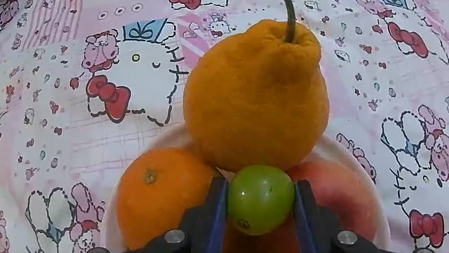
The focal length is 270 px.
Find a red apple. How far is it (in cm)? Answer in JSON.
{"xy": [337, 201], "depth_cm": 12.9}
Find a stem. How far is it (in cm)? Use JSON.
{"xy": [290, 15], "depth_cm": 10.9}
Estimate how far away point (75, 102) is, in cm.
20.4
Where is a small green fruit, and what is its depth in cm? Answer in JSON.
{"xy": [259, 205], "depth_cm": 10.7}
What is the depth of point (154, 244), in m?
0.074
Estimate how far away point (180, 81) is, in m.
0.230
